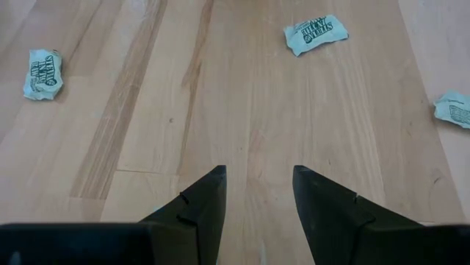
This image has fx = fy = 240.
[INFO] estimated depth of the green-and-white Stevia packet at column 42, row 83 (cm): 19.5
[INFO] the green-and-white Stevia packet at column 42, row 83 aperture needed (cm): 2.8
